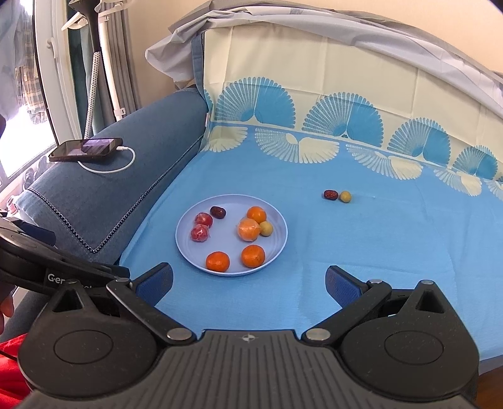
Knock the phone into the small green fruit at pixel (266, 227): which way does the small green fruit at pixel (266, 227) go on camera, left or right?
right
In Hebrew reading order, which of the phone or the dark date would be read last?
the phone
